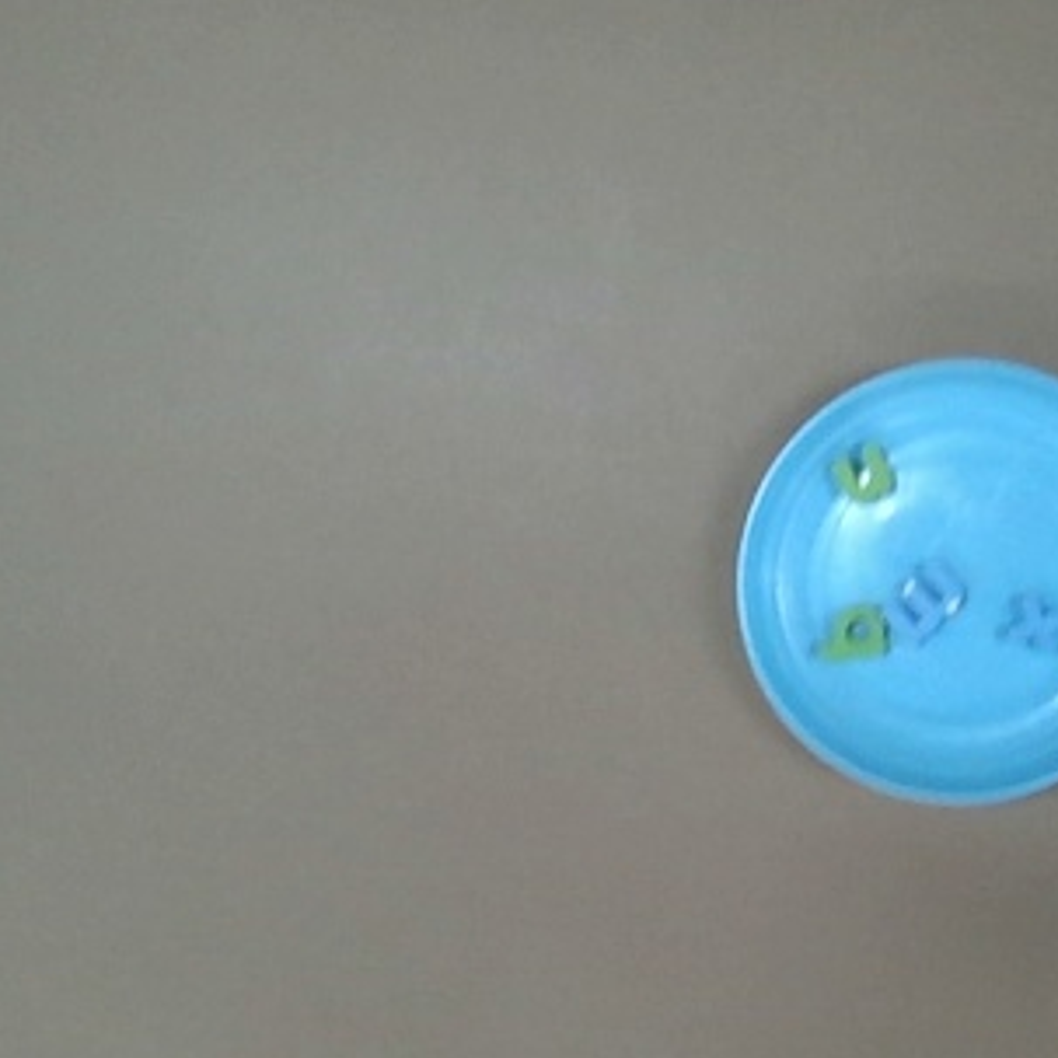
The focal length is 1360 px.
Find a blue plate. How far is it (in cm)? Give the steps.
Location: (958, 553)
Endpoints: (961, 361), (961, 801)
Span in pixels = 801 − 361 = 440 px
True span ≈ 20.1 cm
Distance = focal length × true span / span in pixels = 1360 × 20.1 / 440 = 62.1 cm
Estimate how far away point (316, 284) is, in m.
0.671
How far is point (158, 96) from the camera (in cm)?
67.3
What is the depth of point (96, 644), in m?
0.709
